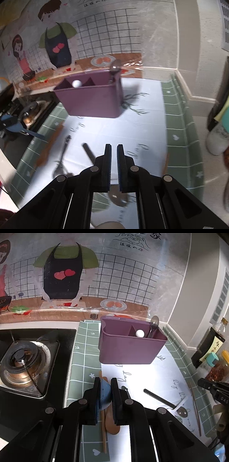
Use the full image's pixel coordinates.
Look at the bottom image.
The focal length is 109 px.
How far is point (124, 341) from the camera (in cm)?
25.4
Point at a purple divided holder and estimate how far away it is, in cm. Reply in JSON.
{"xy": [129, 345], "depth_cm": 26.6}
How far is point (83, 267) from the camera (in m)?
0.316
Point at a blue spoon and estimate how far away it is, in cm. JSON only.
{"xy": [104, 392], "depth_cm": 10.6}
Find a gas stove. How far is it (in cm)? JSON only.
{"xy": [20, 363], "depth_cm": 21.8}
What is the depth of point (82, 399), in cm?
8.1
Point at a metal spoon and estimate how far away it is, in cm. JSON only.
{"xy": [154, 324], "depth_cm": 31.2}
